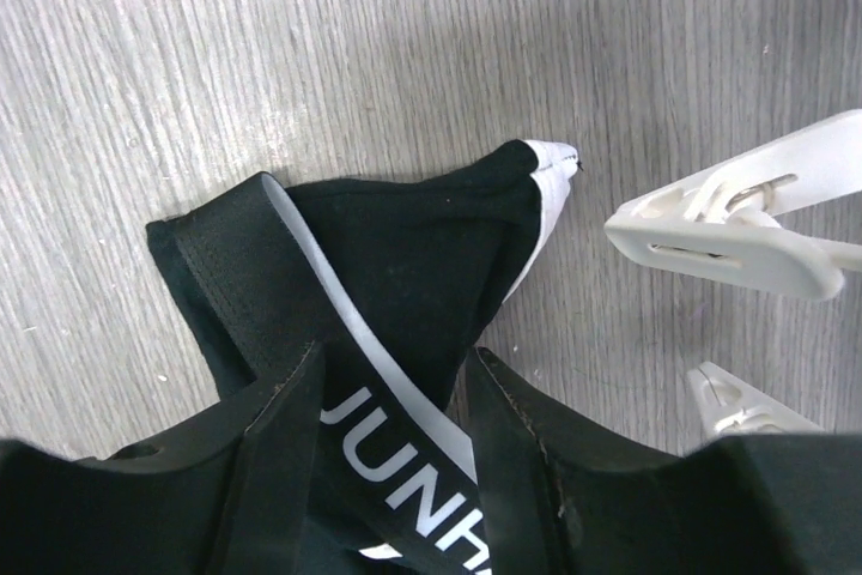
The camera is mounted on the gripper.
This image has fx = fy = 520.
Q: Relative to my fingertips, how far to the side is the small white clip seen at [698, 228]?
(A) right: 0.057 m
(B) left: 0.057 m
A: (A)
